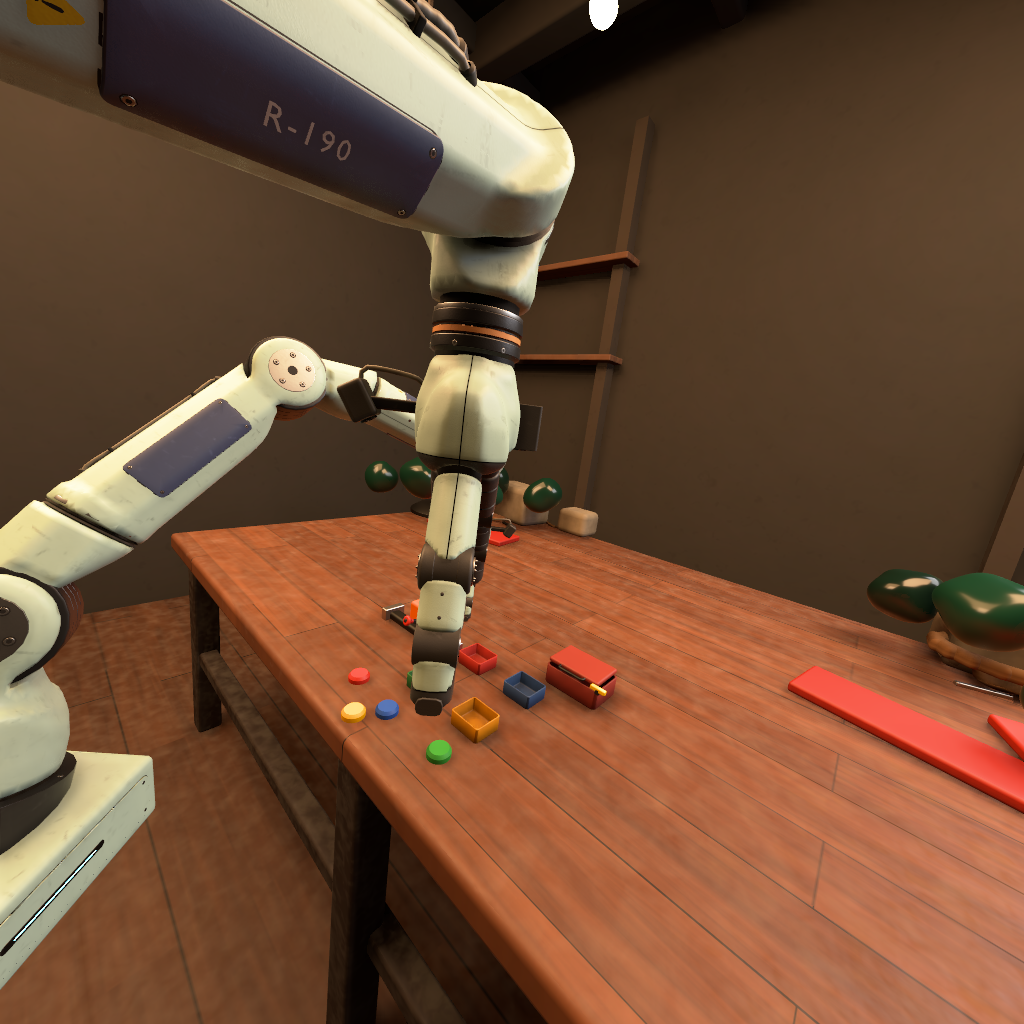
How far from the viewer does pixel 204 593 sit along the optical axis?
1552 mm

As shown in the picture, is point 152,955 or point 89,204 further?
point 89,204

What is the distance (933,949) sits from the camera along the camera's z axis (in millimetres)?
508

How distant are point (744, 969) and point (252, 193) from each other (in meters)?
3.572

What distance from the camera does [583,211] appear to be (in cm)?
291.7

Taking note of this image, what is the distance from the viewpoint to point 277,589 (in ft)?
3.946

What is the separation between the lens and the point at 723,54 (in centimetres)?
229.2

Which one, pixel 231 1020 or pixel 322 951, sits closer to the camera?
pixel 231 1020

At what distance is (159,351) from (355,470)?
1361 mm

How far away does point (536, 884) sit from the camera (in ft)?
1.713

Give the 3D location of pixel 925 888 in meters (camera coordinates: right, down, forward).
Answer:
(0.570, 0.519, 0.581)

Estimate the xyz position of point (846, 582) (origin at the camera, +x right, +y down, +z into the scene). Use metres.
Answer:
(1.678, 0.354, 2.113)

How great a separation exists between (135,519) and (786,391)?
2.637 meters

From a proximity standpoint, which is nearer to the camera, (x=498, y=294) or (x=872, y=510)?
(x=498, y=294)

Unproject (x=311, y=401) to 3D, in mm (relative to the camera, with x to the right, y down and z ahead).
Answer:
(-281, -155, 591)

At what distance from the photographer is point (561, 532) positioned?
2269 mm

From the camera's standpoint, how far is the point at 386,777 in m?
0.645

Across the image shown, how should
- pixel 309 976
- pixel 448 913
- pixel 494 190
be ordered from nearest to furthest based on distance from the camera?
pixel 494 190, pixel 309 976, pixel 448 913

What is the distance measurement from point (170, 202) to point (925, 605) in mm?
3691

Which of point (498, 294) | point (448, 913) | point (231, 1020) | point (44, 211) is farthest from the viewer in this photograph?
point (44, 211)

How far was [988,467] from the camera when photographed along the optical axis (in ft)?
5.806

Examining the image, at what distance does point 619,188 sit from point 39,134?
295.4cm

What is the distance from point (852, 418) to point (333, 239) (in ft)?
10.744
